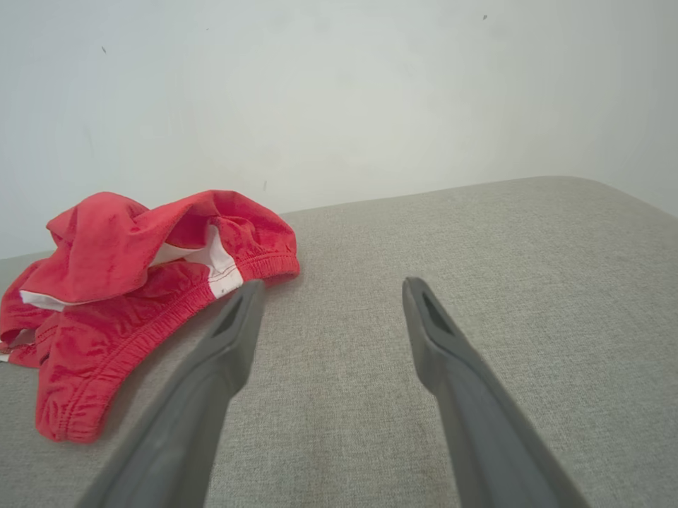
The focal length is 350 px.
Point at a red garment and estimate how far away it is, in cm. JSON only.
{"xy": [145, 263], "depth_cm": 21.5}
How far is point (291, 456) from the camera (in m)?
0.19
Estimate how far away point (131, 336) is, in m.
0.23
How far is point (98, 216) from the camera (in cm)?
21.4
